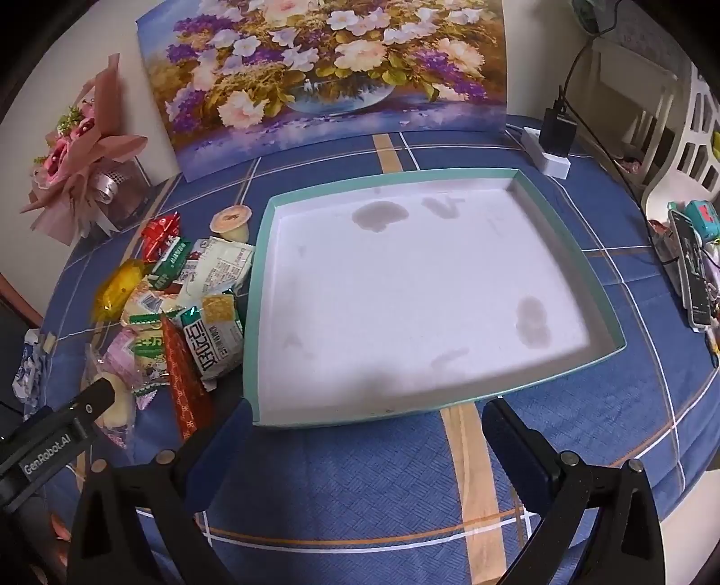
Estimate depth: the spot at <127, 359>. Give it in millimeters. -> 187 mm
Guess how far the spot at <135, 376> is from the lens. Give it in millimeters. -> 181 mm
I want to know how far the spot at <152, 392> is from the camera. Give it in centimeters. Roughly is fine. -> 19 cm
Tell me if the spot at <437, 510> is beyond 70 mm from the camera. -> Yes
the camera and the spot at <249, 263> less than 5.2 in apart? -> No
